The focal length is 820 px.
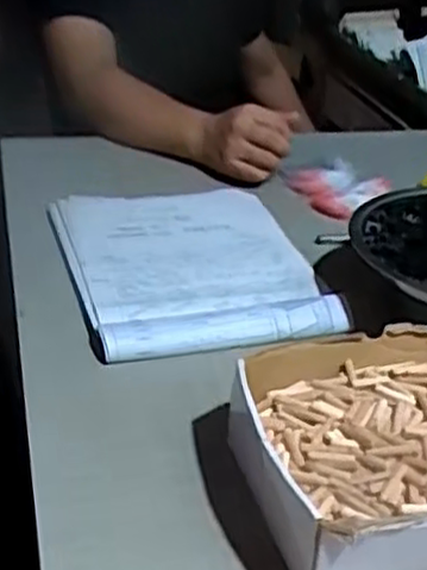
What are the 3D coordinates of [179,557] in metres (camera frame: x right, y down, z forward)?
(-0.020, 0.157, 0.456)

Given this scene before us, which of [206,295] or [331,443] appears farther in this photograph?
[206,295]

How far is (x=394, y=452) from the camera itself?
490 millimetres

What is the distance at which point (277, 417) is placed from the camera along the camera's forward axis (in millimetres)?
531

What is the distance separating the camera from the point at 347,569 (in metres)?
0.417

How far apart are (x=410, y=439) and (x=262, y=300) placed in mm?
223

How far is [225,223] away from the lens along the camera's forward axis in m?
0.831

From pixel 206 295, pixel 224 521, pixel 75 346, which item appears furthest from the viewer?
pixel 206 295

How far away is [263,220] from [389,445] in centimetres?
39.3

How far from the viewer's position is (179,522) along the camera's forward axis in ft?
1.571

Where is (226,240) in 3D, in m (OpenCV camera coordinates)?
(0.014, -0.041, 0.813)

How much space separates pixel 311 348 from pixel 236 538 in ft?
0.487

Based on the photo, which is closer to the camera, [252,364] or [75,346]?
[252,364]

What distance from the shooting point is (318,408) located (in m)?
0.529

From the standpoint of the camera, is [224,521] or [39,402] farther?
[39,402]

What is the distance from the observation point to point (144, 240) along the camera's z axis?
2.609ft

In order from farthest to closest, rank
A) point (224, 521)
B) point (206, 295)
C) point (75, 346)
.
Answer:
point (206, 295)
point (75, 346)
point (224, 521)

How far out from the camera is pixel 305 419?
0.525 m

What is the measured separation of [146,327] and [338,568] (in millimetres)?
286

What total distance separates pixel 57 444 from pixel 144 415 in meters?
0.065

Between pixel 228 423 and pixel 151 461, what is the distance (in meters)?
0.069

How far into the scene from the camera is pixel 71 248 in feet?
2.509

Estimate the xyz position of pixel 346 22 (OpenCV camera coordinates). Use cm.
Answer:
(25.4, -48.6, 161.3)
